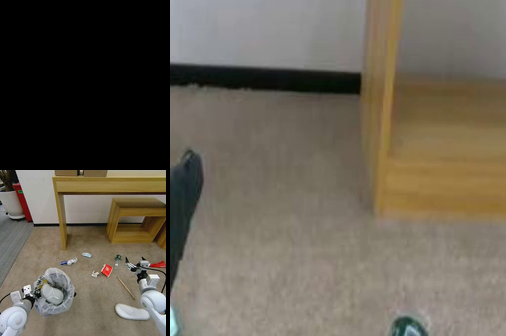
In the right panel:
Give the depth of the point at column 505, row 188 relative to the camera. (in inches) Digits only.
35.9

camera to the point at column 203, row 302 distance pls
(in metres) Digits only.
0.725

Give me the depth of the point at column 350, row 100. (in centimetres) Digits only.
130.8

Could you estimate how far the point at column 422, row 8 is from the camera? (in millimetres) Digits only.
1262

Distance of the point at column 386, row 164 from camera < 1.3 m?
yes

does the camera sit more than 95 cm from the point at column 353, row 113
yes

